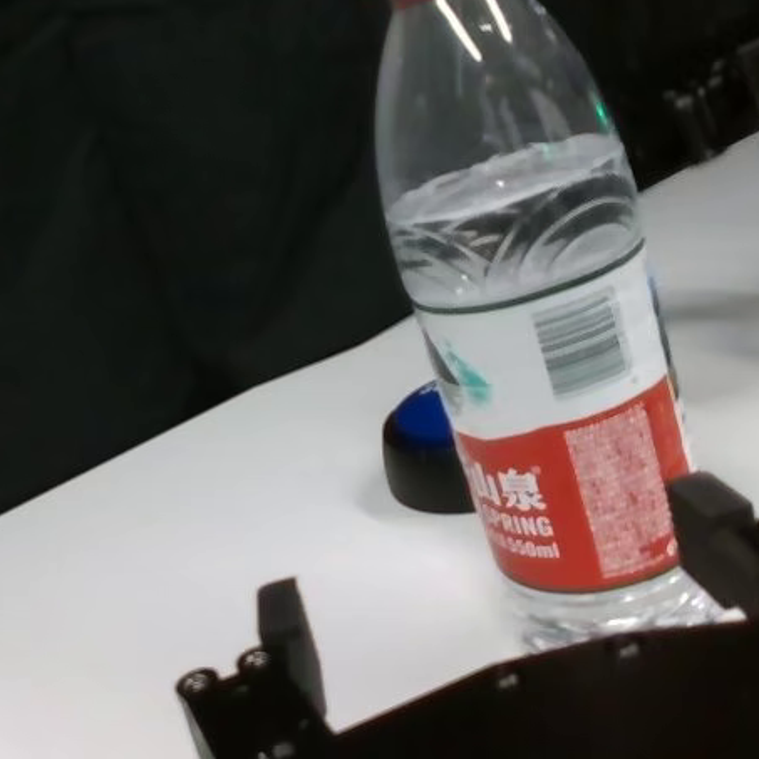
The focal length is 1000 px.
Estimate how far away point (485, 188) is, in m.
0.25
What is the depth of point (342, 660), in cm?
35.7
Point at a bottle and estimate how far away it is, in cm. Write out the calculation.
Pixel: (506, 181)
Opposite edges: (418, 312), (645, 267)
Size in the image = sqrt((645 - 418)^2 + (312 - 267)^2) = 231 px
Actual size ≈ 5.8 cm
Depth = focal length * actual size / size in the image = 1000 * 5.8 / 231 = 25.1 cm
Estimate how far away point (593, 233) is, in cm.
25.2
